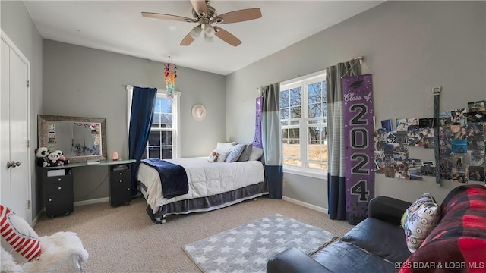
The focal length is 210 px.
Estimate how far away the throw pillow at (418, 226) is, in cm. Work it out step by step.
Edges: (439, 205), (407, 247)
True size ≈ 32.1 cm
Size in pixels = √((439 - 407)² + (247 - 205)²) = 53 px
Distance from the camera = focal length × true size / size in pixels = 210 × 32.1 / 53 = 127.2 cm
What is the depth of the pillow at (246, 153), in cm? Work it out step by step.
Edges: (251, 144), (242, 161)
True size ≈ 39.0 cm
Size in pixels = √((251 - 242)² + (161 - 144)²) = 19 px
Distance from the camera = focal length × true size / size in pixels = 210 × 39.0 / 19 = 431.1 cm
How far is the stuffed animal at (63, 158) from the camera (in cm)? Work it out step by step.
Edges: (59, 149), (62, 165)
True size ≈ 24.1 cm
Size in pixels = √((62 - 59)² + (165 - 149)²) = 16 px
Distance from the camera = focal length × true size / size in pixels = 210 × 24.1 / 16 = 316.3 cm
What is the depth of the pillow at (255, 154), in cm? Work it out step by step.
Edges: (250, 154), (263, 154)
True size ≈ 24.5 cm
Size in pixels = 263 - 250 = 13 px
Distance from the camera = focal length × true size / size in pixels = 210 × 24.5 / 13 = 395.8 cm
